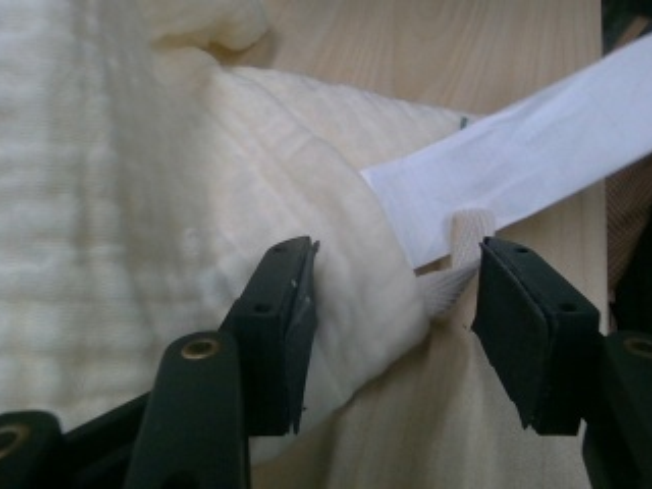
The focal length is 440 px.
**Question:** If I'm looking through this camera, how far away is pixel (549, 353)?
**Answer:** approx. 64 millimeters

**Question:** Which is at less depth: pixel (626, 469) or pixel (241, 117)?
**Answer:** pixel (626, 469)

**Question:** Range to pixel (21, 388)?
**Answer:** approx. 75 millimeters

